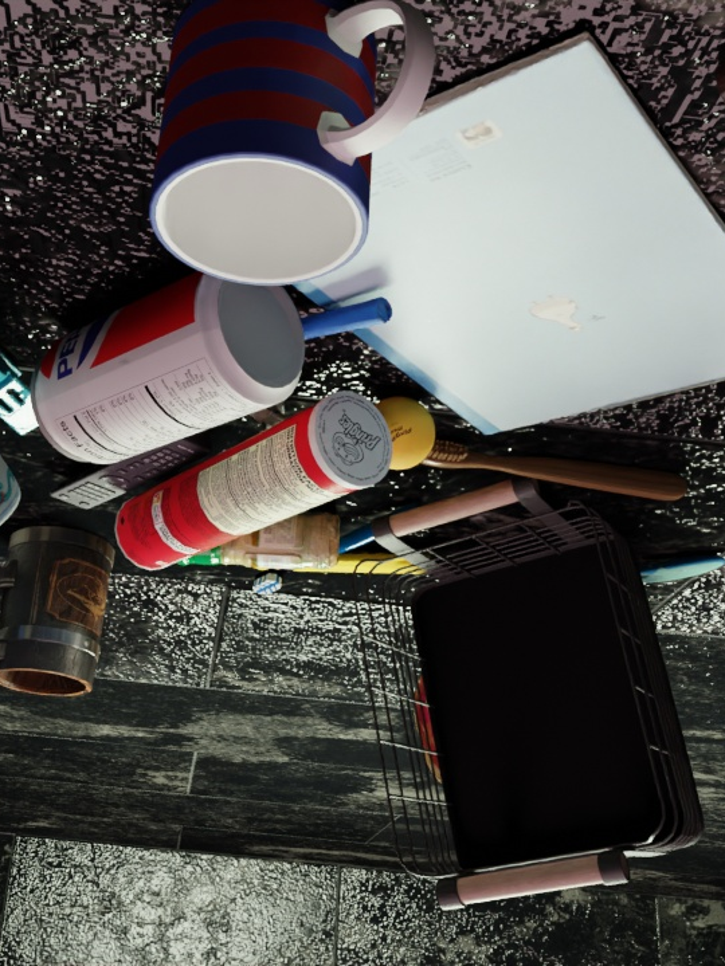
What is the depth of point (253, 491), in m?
0.693
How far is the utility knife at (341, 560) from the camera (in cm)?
90.1
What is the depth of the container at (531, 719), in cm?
77.5
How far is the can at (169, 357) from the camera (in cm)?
59.9
